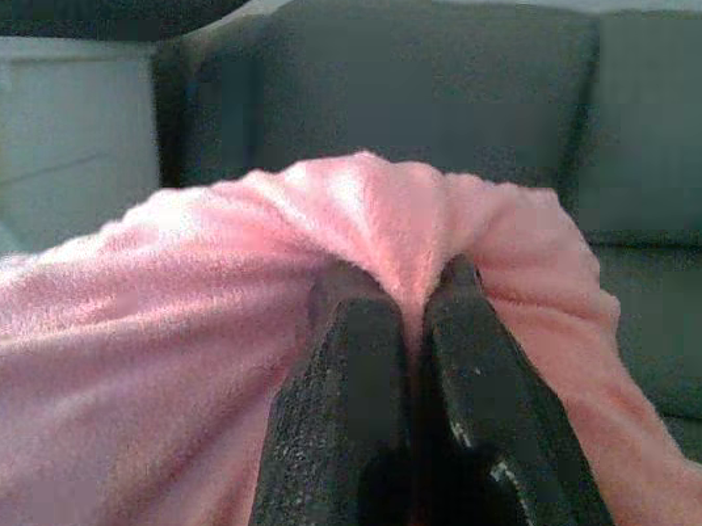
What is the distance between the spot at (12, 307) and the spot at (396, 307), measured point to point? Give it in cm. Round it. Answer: It's about 8 centimetres.
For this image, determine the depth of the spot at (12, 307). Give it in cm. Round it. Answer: 10 centimetres or so.
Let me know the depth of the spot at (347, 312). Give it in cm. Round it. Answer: Around 7 centimetres.
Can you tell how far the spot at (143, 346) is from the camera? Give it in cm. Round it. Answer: About 10 centimetres from the camera.
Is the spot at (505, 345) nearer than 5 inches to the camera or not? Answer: yes
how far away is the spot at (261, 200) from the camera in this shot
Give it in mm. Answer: Around 114 millimetres.
